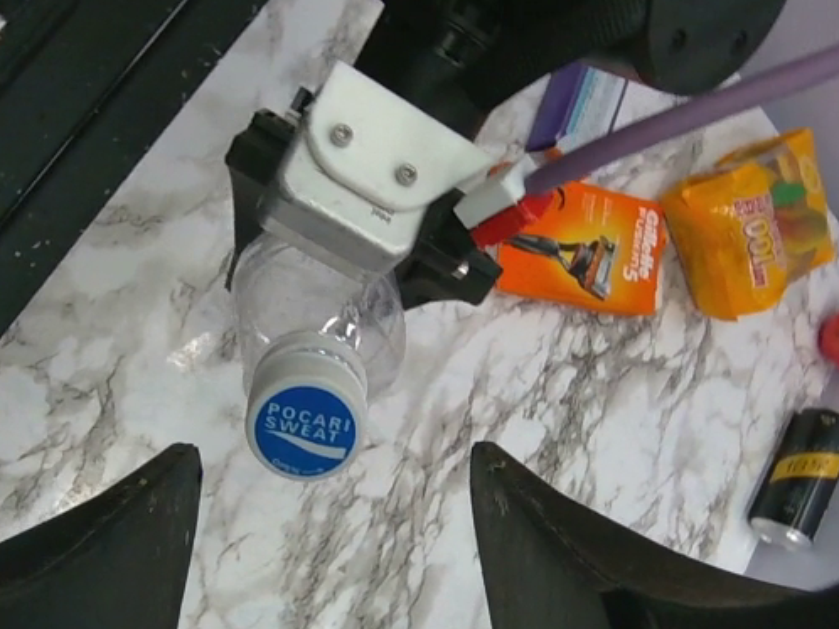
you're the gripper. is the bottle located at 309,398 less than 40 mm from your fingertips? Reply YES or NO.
YES.
